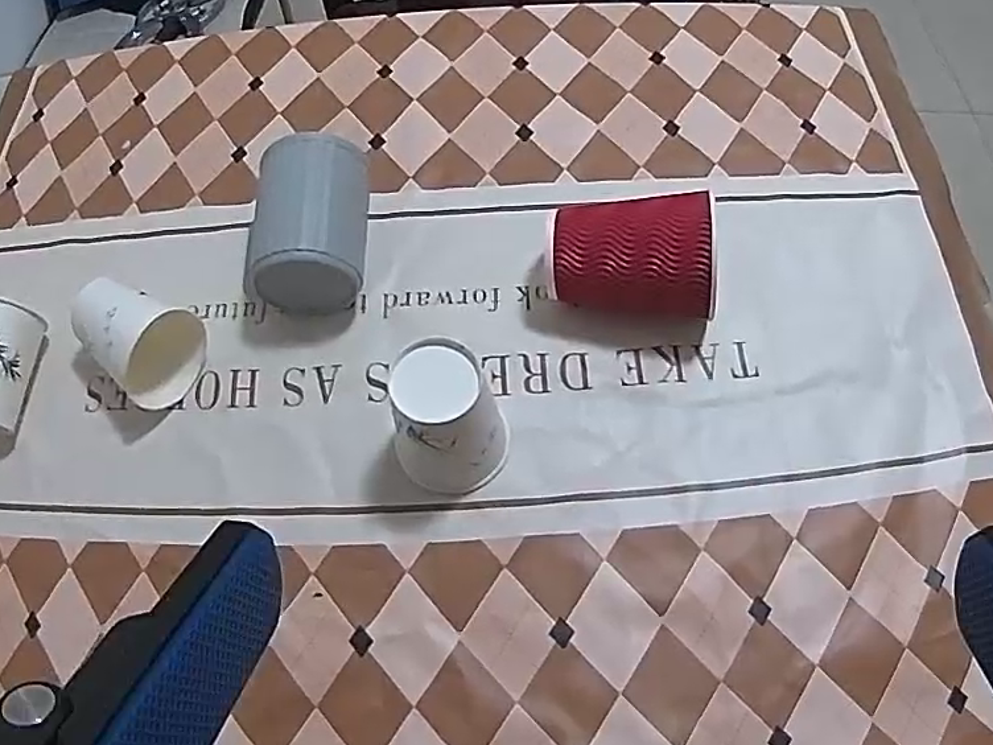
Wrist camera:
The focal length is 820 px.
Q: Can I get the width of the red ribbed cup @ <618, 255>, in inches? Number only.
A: 4.0
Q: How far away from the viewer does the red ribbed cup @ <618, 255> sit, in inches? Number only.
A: 20.2
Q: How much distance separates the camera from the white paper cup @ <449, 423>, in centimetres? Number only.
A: 42.8
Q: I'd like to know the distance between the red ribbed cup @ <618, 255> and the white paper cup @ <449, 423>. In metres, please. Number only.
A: 0.156
